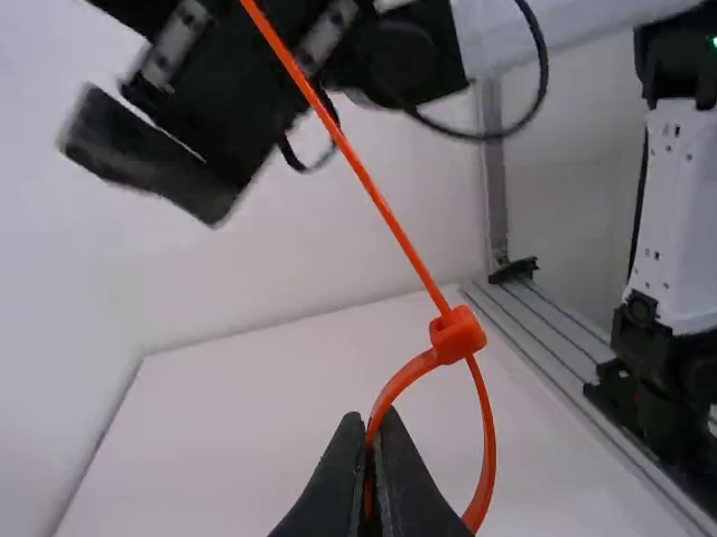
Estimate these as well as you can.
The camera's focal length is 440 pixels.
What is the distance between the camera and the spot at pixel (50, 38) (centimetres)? 69.3 centimetres
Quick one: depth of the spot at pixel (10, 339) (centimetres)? 57.0 centimetres
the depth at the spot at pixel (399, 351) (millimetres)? 778 millimetres
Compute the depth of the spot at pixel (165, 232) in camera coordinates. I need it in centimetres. 84.4 centimetres
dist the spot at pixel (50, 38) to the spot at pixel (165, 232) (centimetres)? 35.1 centimetres
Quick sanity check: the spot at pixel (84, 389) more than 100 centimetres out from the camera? no
